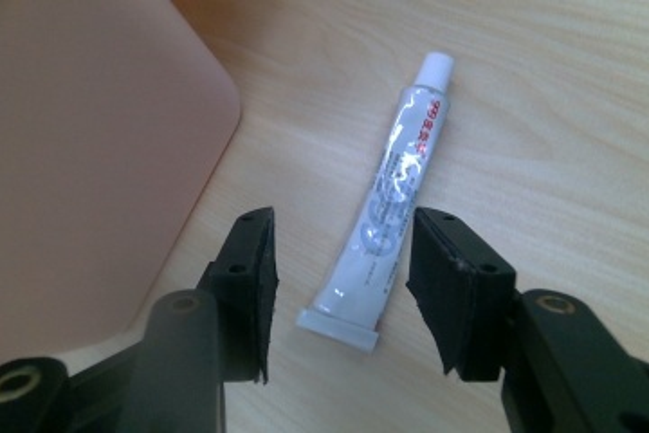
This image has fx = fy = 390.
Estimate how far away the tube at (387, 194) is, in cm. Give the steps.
Real size ≈ 12.8 cm
Edges: (333, 339), (441, 55)
Size in the image = √((441 − 333)² + (339 − 55)²) = 304 px
Distance = focal length × real size ÷ size in the image = 390 × 12.8 ÷ 304 = 16.4 cm
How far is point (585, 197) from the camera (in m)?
0.159
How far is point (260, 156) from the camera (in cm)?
19.5
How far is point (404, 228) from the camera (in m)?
0.163
